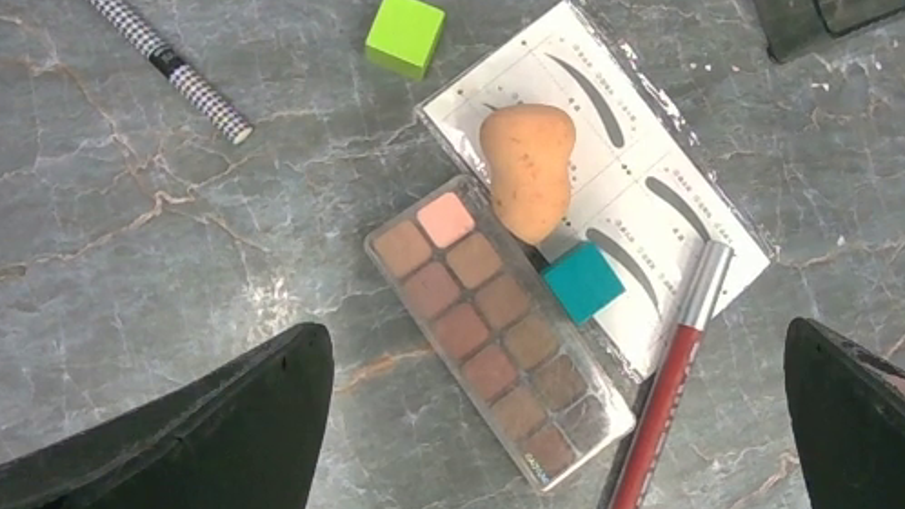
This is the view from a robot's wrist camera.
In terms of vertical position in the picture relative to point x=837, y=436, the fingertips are further up.
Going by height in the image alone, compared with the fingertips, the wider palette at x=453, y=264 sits higher.
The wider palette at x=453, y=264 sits 18.2 centimeters from the gripper's fingertips.
